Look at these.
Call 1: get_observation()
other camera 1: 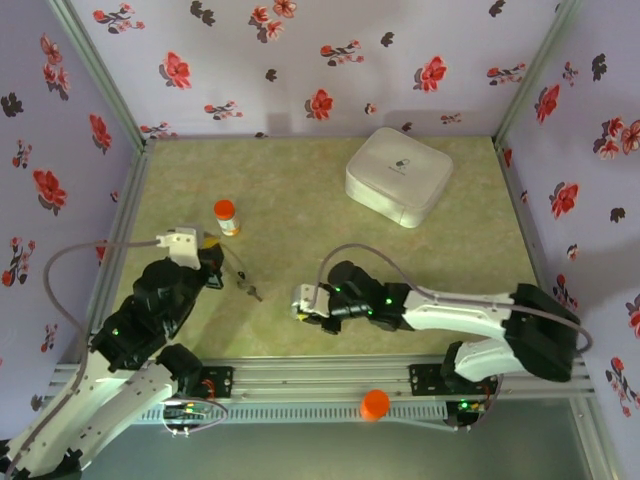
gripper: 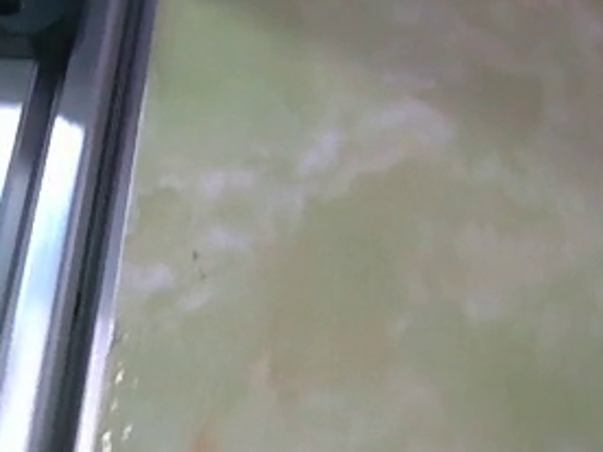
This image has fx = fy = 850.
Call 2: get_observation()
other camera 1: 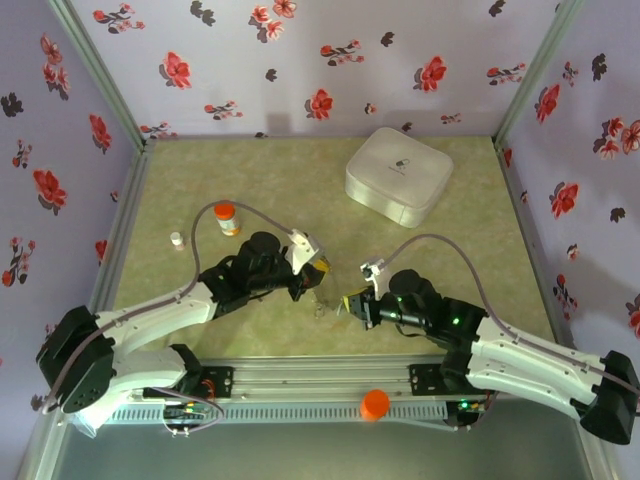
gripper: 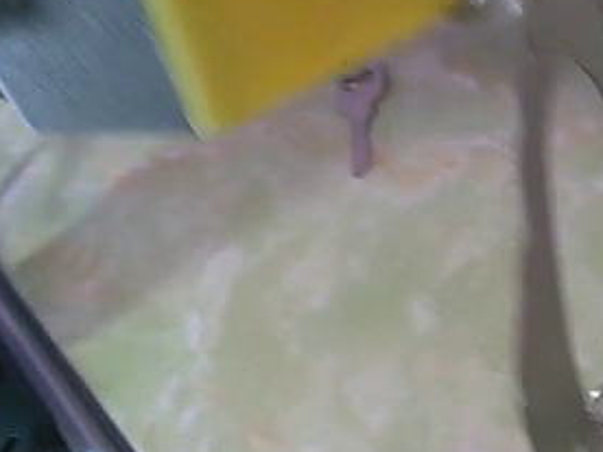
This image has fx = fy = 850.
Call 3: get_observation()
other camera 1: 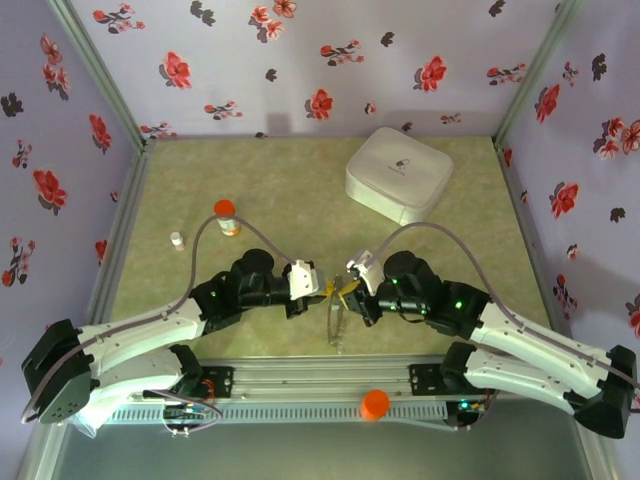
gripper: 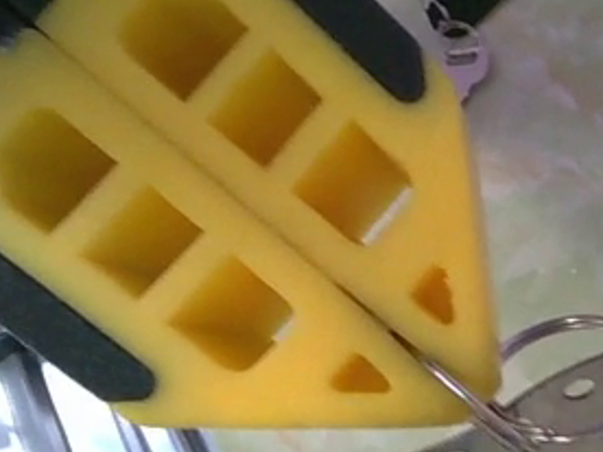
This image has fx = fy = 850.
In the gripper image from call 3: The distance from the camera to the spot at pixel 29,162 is 9 cm.
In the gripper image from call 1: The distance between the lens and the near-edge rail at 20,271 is 23 cm.
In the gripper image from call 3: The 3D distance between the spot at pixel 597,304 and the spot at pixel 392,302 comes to 22 cm.
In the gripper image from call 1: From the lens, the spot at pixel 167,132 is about 24 cm away.
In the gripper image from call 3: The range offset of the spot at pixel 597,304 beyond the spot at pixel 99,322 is 20 cm.
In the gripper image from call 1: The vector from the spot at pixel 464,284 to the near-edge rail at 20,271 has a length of 11 cm.
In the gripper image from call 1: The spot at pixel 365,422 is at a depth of 20 cm.
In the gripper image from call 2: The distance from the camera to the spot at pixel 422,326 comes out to 29 cm.
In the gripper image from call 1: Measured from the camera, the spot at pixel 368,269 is 22 cm away.
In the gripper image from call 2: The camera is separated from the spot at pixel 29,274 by 45 cm.
